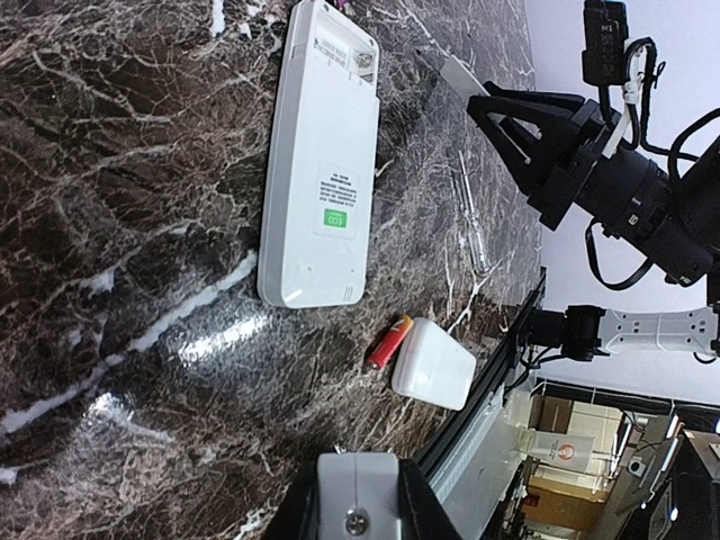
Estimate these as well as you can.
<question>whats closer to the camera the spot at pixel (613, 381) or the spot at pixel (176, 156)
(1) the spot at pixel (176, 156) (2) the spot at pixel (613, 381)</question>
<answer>1</answer>
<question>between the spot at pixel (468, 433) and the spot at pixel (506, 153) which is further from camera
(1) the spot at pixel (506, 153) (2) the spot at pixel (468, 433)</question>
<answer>2</answer>
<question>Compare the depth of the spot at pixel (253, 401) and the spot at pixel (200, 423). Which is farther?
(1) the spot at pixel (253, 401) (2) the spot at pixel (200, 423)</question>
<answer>1</answer>
